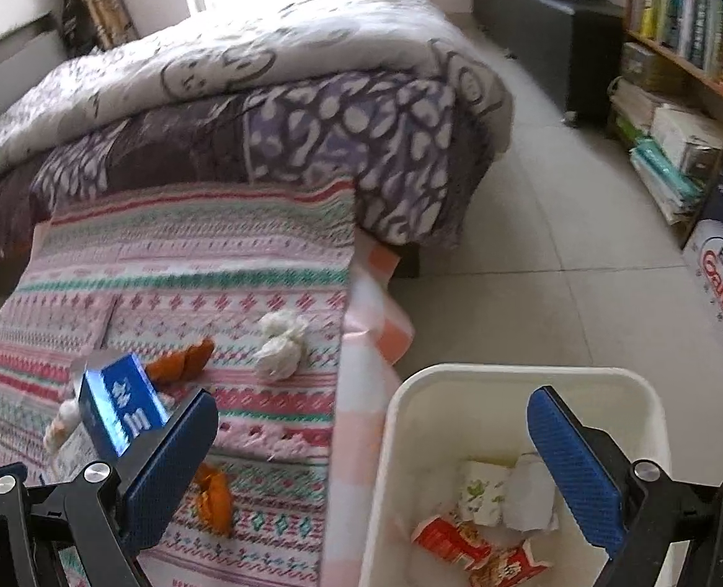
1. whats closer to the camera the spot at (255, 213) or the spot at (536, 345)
The spot at (255, 213)
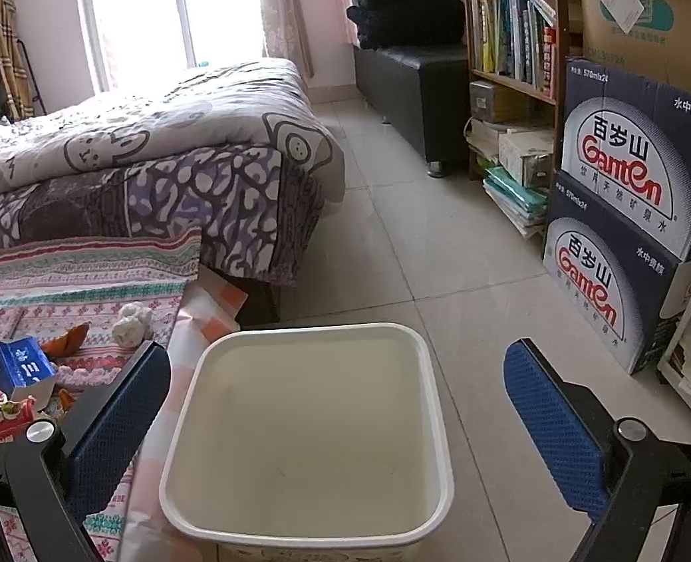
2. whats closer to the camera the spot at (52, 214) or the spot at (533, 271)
The spot at (52, 214)
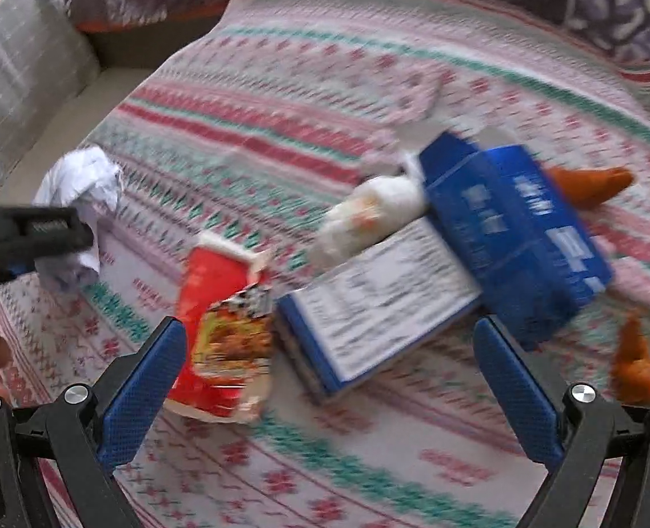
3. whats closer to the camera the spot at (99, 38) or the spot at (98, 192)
The spot at (98, 192)
